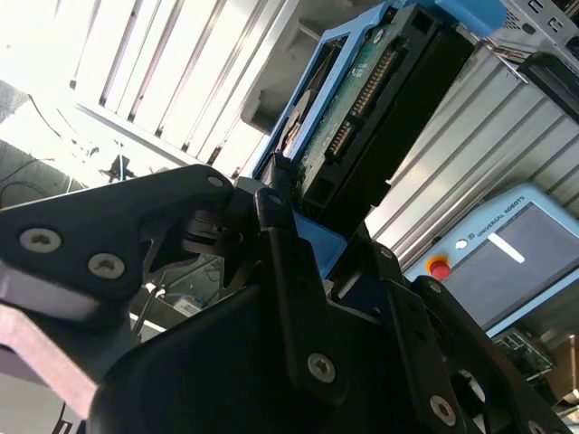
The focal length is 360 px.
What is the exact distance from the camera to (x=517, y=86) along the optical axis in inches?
17.67

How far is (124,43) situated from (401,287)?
468 mm

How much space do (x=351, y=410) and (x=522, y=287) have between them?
63.9 centimetres

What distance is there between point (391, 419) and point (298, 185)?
3.53 inches

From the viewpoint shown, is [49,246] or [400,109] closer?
[49,246]

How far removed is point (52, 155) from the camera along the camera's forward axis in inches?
55.89

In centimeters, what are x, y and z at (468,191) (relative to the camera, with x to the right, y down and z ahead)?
(26.7, -3.6, 52.9)

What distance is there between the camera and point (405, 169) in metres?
0.514

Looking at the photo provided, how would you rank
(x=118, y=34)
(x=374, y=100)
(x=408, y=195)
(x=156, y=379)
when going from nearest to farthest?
(x=156, y=379) → (x=374, y=100) → (x=118, y=34) → (x=408, y=195)

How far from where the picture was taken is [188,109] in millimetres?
478

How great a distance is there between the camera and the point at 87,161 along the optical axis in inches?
55.80

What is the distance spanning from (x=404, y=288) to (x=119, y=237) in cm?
7.5

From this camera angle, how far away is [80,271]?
0.064 metres

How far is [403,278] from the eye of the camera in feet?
0.386

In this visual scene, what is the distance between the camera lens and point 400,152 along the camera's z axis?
12.2 centimetres

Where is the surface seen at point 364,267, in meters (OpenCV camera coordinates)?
(0.026, 0.018, 0.122)

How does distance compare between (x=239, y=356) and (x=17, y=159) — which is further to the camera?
(x=17, y=159)

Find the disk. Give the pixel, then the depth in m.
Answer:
(380,108), 0.118 m
